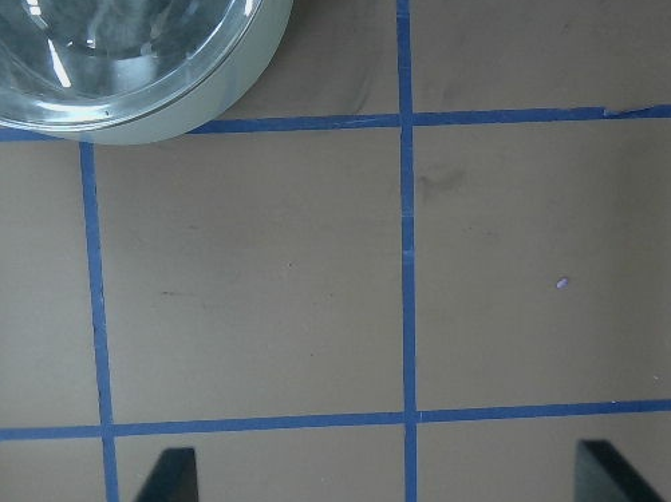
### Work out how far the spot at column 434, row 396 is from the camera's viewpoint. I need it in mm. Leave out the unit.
504

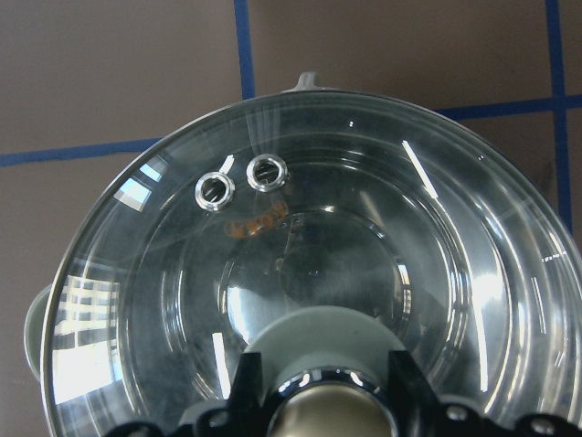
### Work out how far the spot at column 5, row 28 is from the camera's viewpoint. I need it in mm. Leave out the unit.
337

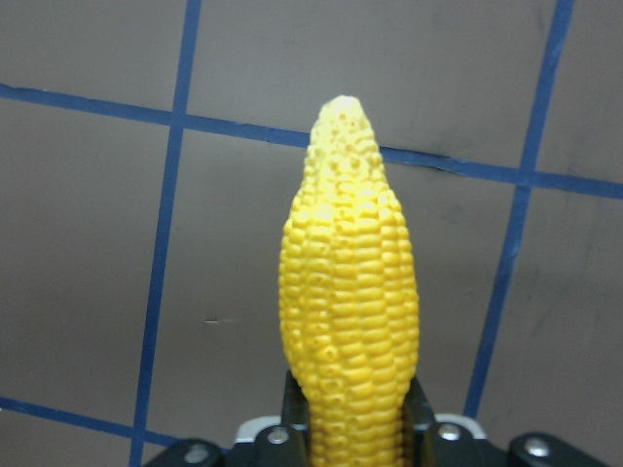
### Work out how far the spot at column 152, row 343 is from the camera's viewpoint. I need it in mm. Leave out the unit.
363

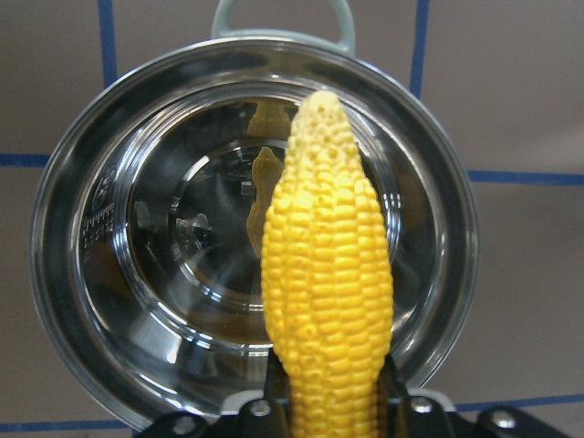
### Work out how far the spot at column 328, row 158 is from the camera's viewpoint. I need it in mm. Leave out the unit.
132

